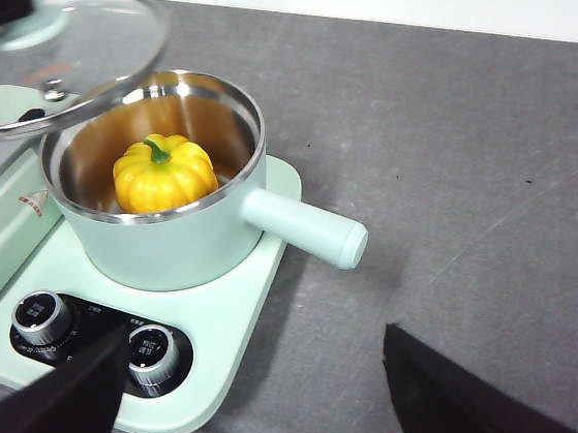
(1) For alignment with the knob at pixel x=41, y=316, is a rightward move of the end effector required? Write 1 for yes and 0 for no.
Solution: 0
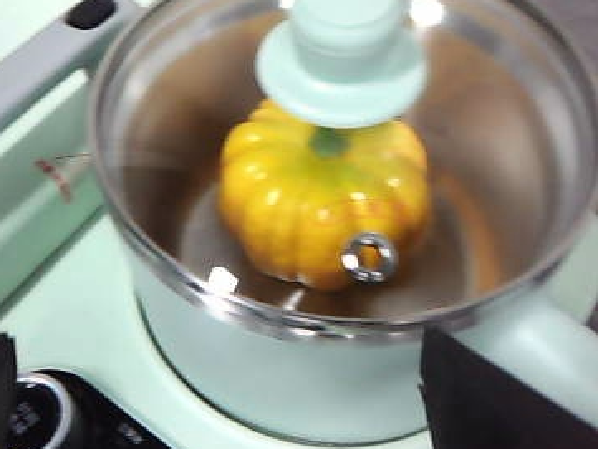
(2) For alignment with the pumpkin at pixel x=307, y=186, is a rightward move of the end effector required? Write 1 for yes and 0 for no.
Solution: 1
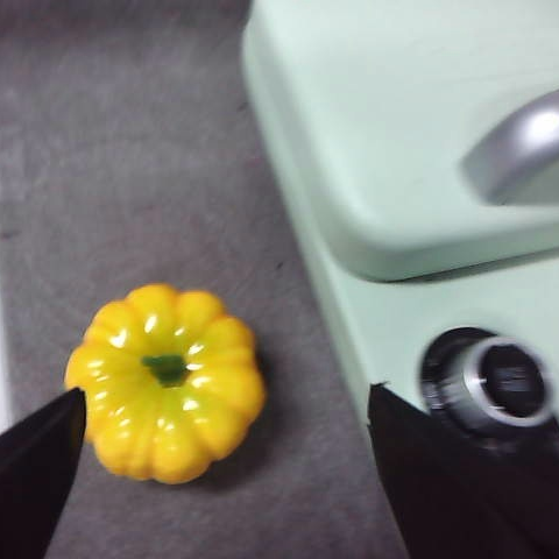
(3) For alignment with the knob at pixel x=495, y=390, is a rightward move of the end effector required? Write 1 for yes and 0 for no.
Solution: 1
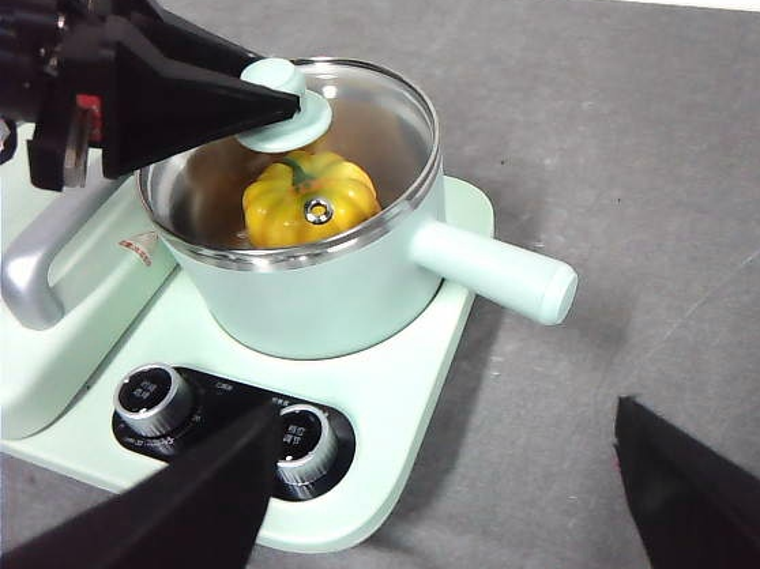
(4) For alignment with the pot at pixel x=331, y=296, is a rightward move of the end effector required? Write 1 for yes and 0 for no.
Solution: 0
